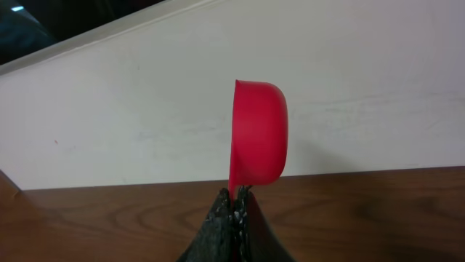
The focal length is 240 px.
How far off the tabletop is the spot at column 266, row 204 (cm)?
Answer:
0.0
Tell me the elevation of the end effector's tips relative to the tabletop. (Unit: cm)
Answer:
28.2
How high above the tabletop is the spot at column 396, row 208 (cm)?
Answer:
0.0
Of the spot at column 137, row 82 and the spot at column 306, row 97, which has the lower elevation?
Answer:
spot at column 306, row 97
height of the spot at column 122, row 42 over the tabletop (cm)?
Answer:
33.8
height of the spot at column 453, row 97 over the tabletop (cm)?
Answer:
12.9
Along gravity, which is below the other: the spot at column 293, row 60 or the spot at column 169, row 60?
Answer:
spot at column 293, row 60
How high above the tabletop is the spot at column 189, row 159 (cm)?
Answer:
7.0
